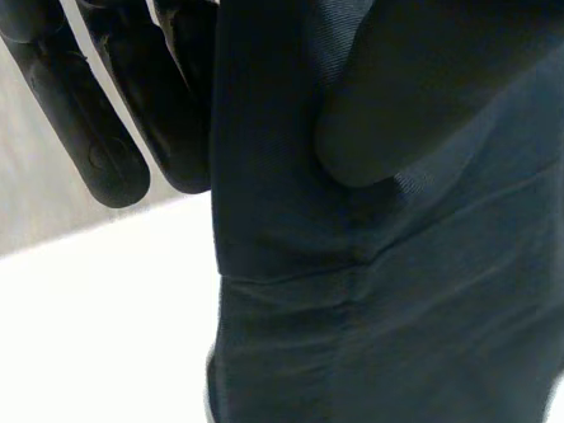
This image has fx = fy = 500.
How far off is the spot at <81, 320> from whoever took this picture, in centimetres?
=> 57.4
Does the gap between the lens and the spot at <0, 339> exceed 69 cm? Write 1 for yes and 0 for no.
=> 0
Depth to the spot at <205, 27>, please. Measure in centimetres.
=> 13.6
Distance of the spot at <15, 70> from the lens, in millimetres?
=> 614
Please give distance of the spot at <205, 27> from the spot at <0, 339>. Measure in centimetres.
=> 54.0
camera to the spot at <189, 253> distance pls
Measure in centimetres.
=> 69.7
